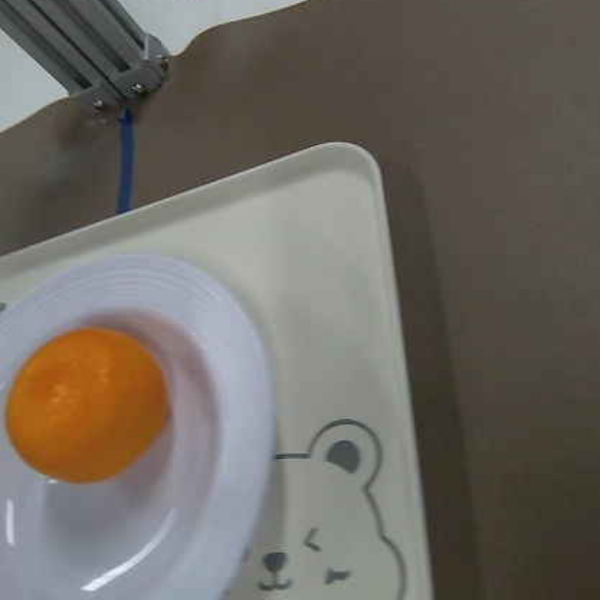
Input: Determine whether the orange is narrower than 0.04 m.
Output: no
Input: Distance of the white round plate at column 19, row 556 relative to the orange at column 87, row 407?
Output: 0.108 m
